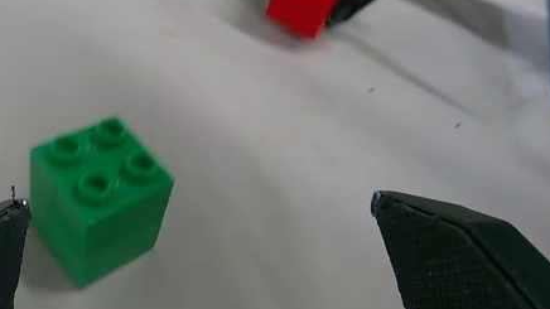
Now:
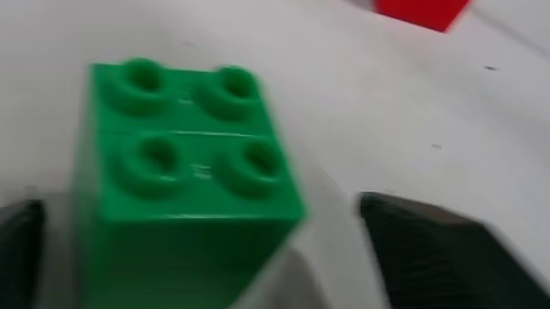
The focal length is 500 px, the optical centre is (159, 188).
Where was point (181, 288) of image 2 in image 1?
[132, 238]
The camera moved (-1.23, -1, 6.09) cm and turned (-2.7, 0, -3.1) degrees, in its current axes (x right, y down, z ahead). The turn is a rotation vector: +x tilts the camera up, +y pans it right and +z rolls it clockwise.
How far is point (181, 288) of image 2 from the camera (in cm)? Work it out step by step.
Match in image 1: (132, 238)
Lens distortion: small
Corrected for the turn = (132, 238) rotated by (2.7, 0, 3.1) degrees = (130, 213)
Parallax in y = 213 - 288 = -75 px
Pixels from centre = 213 - 188 = 25 px
Depth = (focal length * move down - pixels from centre * move ahead) / parallax = (500 * (-1) - 25 * 6.09) / (-75) = (-500 - 152.25) / (-75) = -652.25 / (-75) = 8.7 cm
